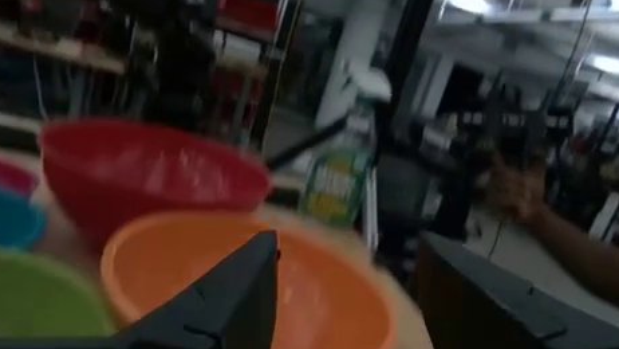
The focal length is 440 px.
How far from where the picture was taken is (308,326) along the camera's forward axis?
1.229 feet

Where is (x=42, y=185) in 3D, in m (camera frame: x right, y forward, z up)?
(-0.354, 0.575, -0.015)

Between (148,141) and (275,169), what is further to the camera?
(275,169)

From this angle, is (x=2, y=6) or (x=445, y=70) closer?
(x=2, y=6)

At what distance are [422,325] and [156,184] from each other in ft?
1.224

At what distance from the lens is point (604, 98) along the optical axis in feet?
13.823

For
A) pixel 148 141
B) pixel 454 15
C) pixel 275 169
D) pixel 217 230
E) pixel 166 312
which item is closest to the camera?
pixel 166 312

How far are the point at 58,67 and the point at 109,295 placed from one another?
3.462 m

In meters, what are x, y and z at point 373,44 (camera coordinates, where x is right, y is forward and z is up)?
(0.680, 4.640, 1.382)

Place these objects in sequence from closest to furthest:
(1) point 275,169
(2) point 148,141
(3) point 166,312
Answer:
(3) point 166,312 → (2) point 148,141 → (1) point 275,169

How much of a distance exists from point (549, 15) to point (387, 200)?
445.6cm

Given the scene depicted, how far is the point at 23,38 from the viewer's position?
8.973 ft

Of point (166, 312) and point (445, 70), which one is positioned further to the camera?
point (445, 70)

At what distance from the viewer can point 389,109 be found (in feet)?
2.439

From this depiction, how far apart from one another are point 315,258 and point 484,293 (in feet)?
1.112

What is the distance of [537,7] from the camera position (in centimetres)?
435.1

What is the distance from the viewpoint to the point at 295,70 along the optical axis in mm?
4823

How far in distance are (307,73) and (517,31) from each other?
7.367 ft

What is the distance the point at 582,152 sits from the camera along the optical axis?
4.241 m

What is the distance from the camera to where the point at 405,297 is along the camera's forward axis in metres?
0.583

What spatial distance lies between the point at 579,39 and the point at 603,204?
5.397ft

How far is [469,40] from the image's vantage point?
459.0 cm

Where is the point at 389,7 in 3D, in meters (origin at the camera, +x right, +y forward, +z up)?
(0.844, 4.590, 1.767)
